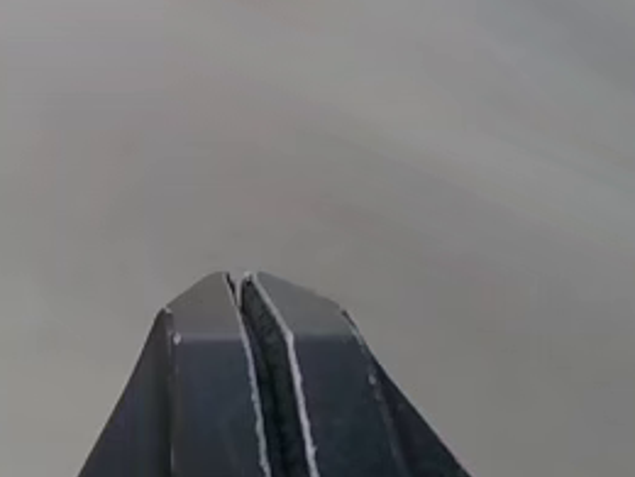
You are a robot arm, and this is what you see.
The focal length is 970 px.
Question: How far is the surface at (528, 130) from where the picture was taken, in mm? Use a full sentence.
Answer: Along the camera's viewing axis, the surface at (528, 130) is 331 millimeters out.

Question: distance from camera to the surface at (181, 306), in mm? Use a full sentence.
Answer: From where the picture was taken, the surface at (181, 306) is about 82 millimeters away.

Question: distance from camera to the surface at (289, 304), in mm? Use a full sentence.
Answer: The surface at (289, 304) lies at roughly 82 millimeters from the camera.

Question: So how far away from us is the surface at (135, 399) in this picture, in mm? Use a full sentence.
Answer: Measured from the camera, the surface at (135, 399) is 73 millimeters away.

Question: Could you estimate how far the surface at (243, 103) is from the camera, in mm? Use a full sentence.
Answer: The z-distance from the camera to the surface at (243, 103) is 276 millimeters.

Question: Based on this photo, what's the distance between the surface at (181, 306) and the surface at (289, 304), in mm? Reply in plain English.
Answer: Straight-line distance, the surface at (181, 306) to the surface at (289, 304): 9 millimeters.

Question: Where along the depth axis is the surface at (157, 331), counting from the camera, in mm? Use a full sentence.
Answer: The surface at (157, 331) sits 78 millimeters from the camera.

